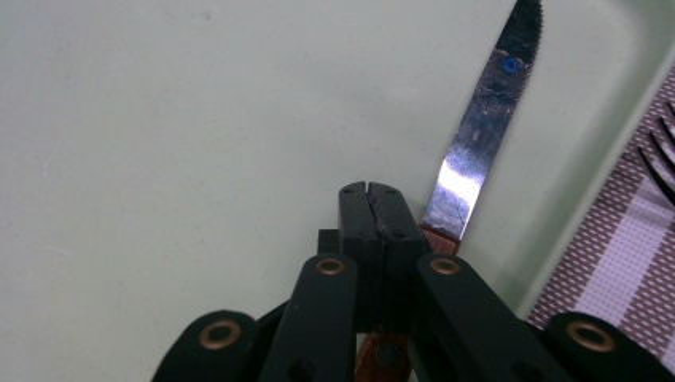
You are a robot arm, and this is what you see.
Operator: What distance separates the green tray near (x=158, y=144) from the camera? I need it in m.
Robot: The green tray near (x=158, y=144) sits about 0.139 m away.
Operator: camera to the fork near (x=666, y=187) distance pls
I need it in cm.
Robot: Roughly 10.4 cm.
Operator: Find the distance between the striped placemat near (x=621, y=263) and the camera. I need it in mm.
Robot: I'd say 99 mm.
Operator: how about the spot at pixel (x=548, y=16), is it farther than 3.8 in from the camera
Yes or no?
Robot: Yes.
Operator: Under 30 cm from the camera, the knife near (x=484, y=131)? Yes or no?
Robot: Yes.
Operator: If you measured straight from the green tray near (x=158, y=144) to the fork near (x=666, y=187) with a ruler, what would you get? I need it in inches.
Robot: They're about 6.9 in apart.
